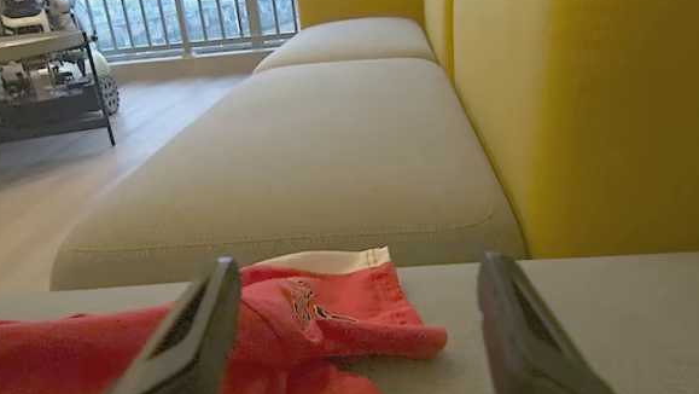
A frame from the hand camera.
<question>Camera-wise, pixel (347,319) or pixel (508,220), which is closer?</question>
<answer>Pixel (347,319).</answer>
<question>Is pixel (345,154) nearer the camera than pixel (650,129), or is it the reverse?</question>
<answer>Pixel (650,129).</answer>
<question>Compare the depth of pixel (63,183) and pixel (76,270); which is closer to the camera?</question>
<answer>Pixel (76,270).</answer>
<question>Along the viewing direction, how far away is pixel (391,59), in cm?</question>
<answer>Around 156.6 cm.</answer>
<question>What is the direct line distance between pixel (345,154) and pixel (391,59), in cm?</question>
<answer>Around 79.3 cm.</answer>
